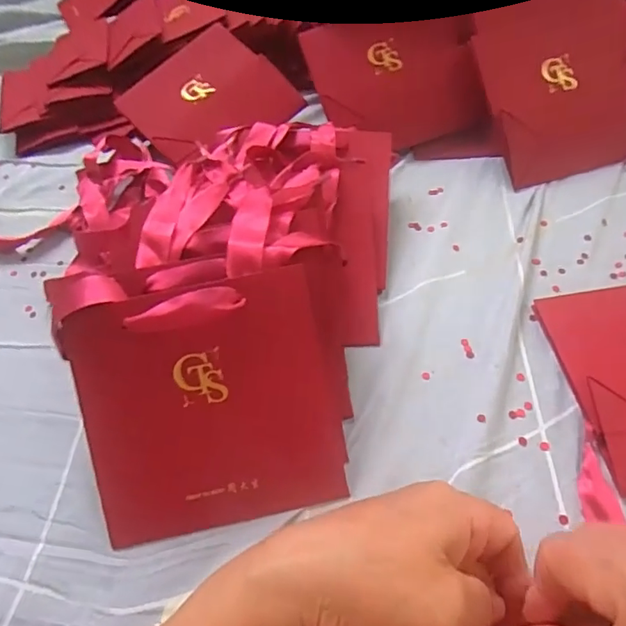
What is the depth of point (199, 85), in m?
0.502
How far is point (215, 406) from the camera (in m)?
0.276
